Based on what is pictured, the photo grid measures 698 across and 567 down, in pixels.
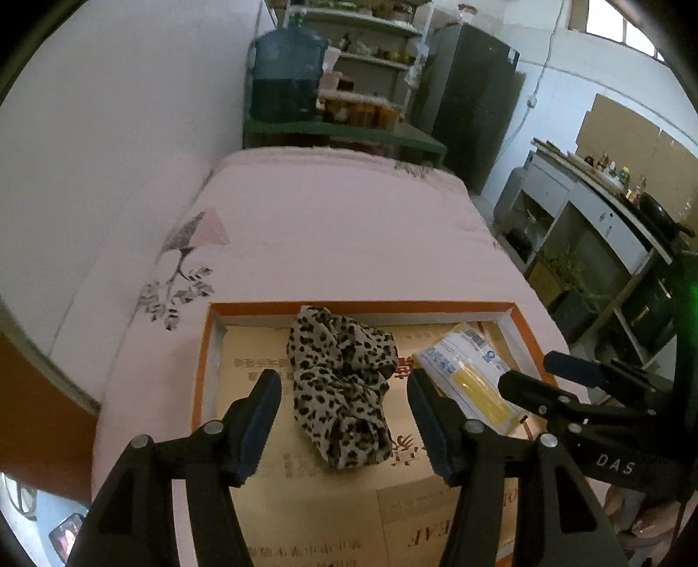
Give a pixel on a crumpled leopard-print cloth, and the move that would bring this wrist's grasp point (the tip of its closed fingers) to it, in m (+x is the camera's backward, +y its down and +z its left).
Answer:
(343, 384), offset (-0.039, 0.017, 0.002)

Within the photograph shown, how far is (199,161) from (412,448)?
0.536 m

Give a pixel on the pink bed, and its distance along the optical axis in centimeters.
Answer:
(332, 227), 33.2 centimeters

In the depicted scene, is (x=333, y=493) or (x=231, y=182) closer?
(x=333, y=493)

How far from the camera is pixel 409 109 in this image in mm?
1707

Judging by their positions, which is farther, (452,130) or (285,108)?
(452,130)

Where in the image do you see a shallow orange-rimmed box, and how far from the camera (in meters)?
(349,306), 0.208 meters

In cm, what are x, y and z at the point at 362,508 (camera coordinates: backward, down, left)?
(-13.4, 12.9, -1.0)

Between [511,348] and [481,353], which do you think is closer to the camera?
[481,353]

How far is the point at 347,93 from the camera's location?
0.792 metres

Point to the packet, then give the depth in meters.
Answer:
[471,371], 0.197 meters

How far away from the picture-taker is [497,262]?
1.202ft

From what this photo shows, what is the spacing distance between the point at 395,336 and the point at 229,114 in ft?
2.332

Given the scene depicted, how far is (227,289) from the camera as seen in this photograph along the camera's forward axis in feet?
0.779

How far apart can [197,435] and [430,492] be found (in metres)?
0.158

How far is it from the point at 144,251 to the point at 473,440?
335mm

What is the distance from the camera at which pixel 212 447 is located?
0.205 ft

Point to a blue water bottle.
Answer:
[286, 74]

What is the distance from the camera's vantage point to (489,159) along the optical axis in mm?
1859

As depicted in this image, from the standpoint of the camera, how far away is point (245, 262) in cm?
26.6

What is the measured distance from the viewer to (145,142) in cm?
19.4

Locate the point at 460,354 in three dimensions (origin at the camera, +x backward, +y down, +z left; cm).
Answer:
(-20.7, 4.2, -9.5)
